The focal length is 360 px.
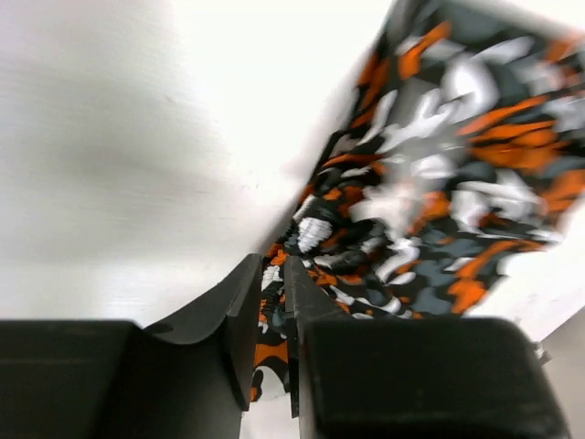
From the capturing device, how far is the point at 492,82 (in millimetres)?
205

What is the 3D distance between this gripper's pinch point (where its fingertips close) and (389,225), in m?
0.090

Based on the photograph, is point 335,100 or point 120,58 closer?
point 120,58

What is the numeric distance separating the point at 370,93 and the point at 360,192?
0.057 meters

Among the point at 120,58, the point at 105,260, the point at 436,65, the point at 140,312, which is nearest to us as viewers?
the point at 120,58

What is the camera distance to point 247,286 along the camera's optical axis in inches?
4.19

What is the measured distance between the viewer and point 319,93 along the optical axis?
0.201 m

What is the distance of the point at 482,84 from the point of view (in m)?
0.203

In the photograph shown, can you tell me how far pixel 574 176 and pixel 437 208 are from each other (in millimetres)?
136

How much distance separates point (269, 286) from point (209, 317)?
0.177m

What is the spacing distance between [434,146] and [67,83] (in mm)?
196

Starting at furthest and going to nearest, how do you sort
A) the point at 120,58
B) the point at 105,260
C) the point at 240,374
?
the point at 105,260, the point at 120,58, the point at 240,374

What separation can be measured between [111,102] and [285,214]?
128 mm

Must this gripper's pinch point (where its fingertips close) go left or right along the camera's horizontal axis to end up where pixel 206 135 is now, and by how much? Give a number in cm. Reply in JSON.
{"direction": "left", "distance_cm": 3.8}

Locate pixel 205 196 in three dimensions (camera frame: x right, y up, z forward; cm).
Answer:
(-4.9, 1.6, 22.0)

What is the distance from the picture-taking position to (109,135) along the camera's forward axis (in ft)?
0.581

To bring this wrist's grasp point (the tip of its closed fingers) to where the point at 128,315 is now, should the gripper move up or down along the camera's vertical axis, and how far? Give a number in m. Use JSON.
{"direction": "down", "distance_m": 0.052}

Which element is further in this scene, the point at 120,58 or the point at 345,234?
the point at 345,234

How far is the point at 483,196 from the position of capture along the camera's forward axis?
0.701ft

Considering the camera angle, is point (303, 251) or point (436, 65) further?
point (303, 251)

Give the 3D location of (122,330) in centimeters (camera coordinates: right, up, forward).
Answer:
(-1.6, -1.1, 3.6)

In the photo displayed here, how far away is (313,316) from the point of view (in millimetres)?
84

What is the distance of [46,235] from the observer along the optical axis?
0.658 ft

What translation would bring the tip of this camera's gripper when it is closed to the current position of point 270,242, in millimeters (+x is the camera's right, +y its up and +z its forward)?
(-6, 2, 115)

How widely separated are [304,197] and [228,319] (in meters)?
0.172

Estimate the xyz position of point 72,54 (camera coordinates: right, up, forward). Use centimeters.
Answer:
(-9.0, 7.1, 15.1)

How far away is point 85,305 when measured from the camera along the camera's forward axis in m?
0.244
